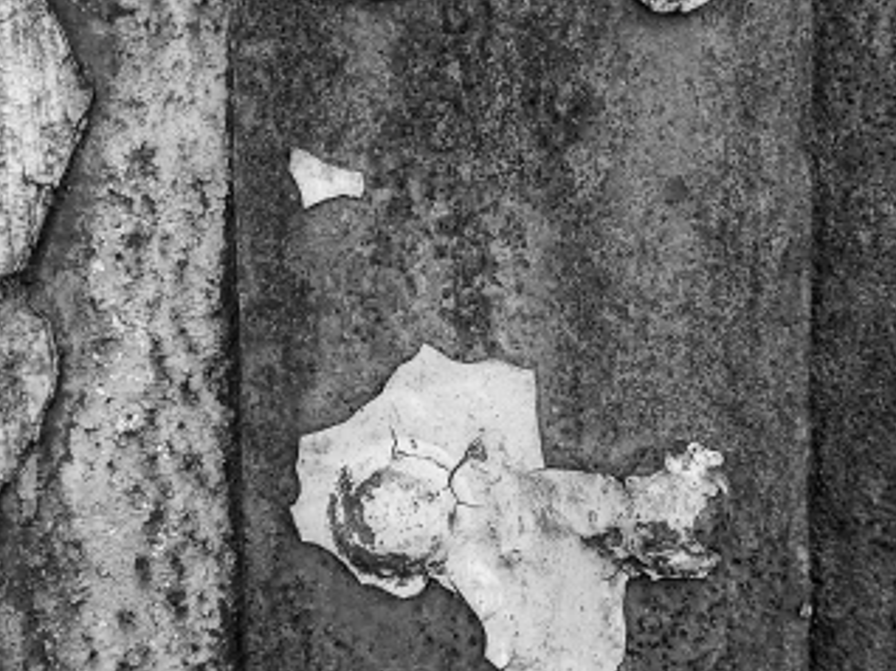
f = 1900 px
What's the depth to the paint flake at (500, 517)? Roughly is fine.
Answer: 401 millimetres
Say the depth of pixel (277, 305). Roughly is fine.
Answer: 398 millimetres
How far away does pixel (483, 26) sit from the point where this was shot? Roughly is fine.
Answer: 396 millimetres
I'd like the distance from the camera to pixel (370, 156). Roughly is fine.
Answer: 396 millimetres
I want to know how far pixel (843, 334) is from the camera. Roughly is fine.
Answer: 409 millimetres
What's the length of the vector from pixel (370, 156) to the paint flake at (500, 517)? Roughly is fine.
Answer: 80 millimetres
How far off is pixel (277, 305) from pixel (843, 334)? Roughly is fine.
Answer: 121 millimetres
